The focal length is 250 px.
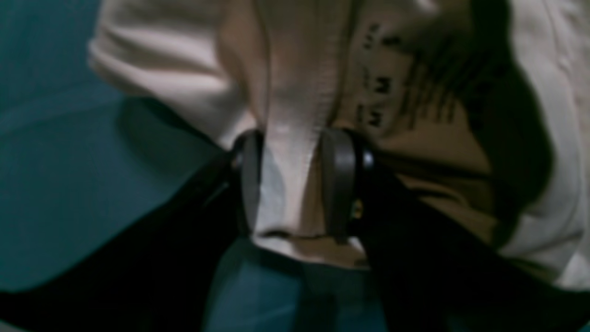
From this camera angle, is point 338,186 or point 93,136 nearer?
point 338,186

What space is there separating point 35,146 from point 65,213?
38 millimetres

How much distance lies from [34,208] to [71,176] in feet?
0.103

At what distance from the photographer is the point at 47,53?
119 mm

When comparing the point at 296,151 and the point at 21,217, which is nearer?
the point at 296,151

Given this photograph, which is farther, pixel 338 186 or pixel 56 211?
pixel 56 211

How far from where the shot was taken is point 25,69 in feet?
0.396

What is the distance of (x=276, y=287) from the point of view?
5.28 inches

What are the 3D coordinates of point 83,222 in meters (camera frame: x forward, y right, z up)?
(0.135, -0.118, -0.029)

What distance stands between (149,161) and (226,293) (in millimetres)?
81

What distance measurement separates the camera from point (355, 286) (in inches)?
5.14

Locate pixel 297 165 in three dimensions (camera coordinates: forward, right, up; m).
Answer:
(0.101, -0.001, 0.001)

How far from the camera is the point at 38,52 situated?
11.9 centimetres

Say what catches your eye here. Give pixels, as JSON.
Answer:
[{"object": "ribbed collar", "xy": [299, 106]}]

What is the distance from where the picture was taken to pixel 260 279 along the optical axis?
0.439 feet

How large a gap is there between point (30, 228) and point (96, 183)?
5.2cm

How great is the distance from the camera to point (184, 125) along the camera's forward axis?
123mm

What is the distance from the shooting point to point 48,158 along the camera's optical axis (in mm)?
129
